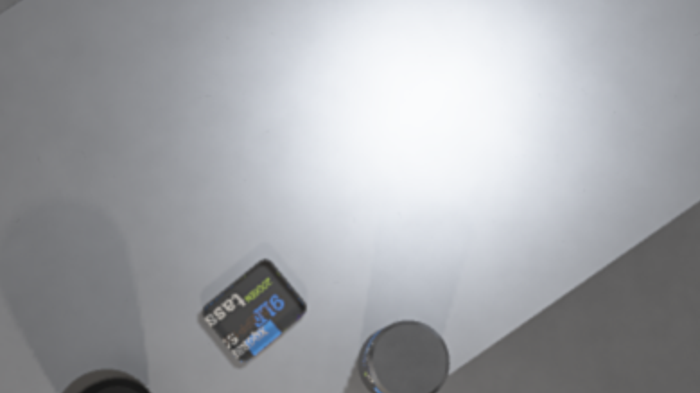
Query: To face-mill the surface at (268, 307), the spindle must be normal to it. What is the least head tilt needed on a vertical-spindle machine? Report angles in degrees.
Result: 0°
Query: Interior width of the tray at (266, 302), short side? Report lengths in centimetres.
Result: 6.4 centimeters
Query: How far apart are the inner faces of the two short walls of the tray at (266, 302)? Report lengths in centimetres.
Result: 8.2 centimeters
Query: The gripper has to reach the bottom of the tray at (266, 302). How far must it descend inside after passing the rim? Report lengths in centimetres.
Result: 0.8 centimeters
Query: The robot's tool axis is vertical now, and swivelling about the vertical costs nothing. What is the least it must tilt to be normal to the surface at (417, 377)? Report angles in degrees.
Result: 0°
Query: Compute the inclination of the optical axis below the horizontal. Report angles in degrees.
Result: 79°
